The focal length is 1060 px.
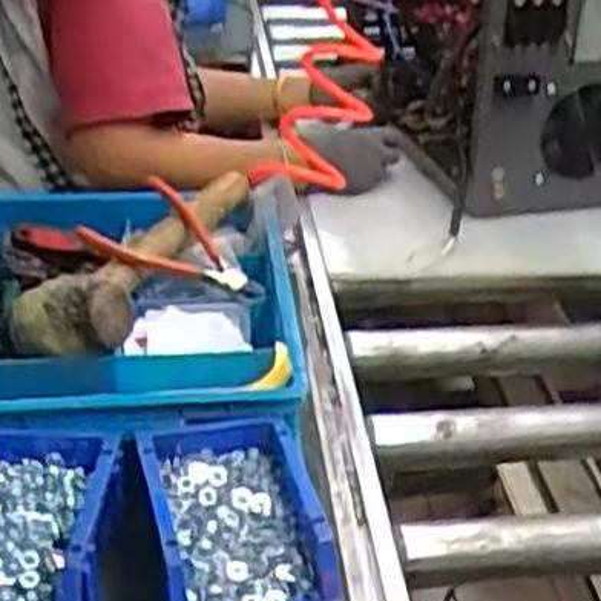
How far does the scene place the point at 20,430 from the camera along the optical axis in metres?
0.73

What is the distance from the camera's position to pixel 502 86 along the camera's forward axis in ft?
4.05

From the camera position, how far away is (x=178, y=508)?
68.6 cm

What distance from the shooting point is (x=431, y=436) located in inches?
36.47

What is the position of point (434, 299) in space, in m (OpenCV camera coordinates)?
(0.157, -0.001, 1.240)

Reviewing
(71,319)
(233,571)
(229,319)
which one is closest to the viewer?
(233,571)

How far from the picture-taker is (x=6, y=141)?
1310mm

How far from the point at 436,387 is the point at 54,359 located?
43.5 centimetres

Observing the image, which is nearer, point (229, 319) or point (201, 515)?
point (201, 515)

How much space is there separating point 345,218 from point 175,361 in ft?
1.87

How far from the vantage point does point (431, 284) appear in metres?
1.22

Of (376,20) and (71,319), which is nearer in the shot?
(71,319)

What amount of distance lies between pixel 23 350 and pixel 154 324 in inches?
4.58

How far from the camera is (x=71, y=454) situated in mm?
725

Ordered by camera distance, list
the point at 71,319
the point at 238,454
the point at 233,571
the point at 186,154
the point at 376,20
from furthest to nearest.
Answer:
1. the point at 376,20
2. the point at 186,154
3. the point at 71,319
4. the point at 238,454
5. the point at 233,571

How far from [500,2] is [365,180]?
1.002 ft

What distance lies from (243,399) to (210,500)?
0.291ft

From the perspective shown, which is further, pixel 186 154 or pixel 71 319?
pixel 186 154

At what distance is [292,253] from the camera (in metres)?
1.22

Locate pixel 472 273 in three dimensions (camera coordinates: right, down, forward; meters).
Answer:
(0.198, -0.030, 1.215)

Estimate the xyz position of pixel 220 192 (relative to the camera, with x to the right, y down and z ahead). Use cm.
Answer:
(-7.4, -9.9, 101.7)

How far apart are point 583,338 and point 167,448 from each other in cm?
53.2

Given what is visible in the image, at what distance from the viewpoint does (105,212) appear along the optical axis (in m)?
1.07
